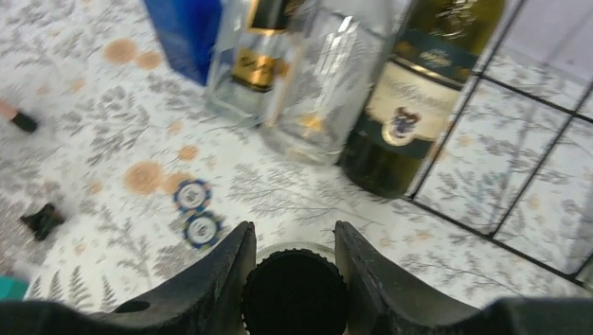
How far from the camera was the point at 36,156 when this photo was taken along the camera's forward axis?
1.487 feet

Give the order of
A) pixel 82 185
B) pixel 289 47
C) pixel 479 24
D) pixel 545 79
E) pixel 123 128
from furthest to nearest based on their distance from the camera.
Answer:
1. pixel 545 79
2. pixel 123 128
3. pixel 82 185
4. pixel 289 47
5. pixel 479 24

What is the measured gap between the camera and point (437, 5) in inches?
13.22

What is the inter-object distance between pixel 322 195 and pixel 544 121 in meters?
0.282

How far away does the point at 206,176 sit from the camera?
446 millimetres

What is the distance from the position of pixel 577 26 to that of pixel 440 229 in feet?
0.969

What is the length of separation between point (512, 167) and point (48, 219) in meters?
0.498

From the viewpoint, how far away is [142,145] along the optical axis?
18.17 inches

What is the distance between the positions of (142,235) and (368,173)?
236 mm

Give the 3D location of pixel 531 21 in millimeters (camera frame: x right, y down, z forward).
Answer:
(288, -179, 501)

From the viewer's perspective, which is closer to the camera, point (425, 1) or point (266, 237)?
point (425, 1)

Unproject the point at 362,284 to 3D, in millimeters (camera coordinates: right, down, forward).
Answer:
(15, 26, 91)

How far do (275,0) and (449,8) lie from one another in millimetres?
151

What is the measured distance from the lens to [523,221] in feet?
1.408

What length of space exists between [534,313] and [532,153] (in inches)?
19.72

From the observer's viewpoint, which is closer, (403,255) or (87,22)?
(403,255)

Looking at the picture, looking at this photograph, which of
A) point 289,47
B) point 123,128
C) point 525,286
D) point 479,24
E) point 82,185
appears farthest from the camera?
point 123,128

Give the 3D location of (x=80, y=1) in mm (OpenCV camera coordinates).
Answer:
(-290, -223, 555)

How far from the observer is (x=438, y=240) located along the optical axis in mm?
419

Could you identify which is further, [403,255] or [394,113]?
[403,255]

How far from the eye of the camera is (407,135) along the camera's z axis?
0.362m

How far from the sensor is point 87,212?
42.7cm

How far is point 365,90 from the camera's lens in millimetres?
379
